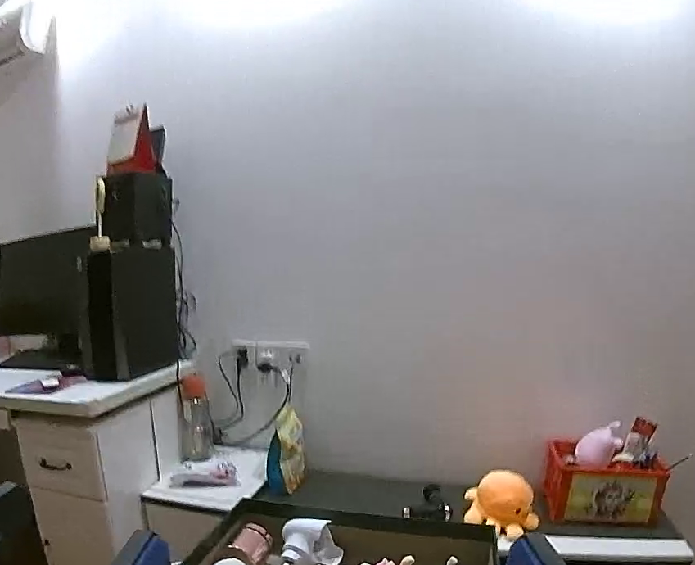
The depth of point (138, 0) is 1.6 meters.
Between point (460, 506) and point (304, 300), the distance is 0.7 meters.
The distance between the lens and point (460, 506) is 1.2 meters.
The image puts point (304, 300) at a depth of 1.5 meters.
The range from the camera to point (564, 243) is 1.3 meters.
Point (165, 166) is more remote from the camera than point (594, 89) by 0.3 meters.
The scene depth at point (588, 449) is 1.2 meters.
